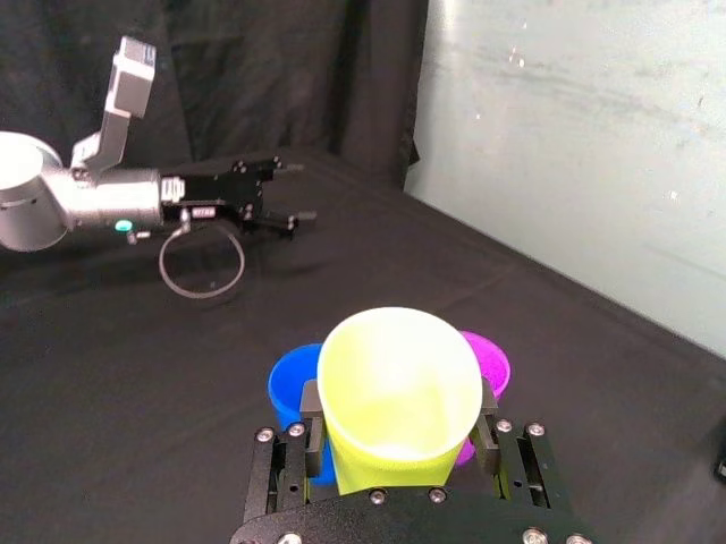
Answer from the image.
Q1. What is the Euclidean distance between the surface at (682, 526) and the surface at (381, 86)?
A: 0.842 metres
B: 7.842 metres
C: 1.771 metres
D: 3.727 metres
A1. A

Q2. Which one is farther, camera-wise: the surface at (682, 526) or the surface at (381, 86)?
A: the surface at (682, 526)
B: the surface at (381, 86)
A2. B

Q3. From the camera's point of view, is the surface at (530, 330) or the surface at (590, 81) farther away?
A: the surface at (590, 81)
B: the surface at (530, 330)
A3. A

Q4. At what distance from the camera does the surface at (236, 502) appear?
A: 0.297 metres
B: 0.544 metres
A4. A

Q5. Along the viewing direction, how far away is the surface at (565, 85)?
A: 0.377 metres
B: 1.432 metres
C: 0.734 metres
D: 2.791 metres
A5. C

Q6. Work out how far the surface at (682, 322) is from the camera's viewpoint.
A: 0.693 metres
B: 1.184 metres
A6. A

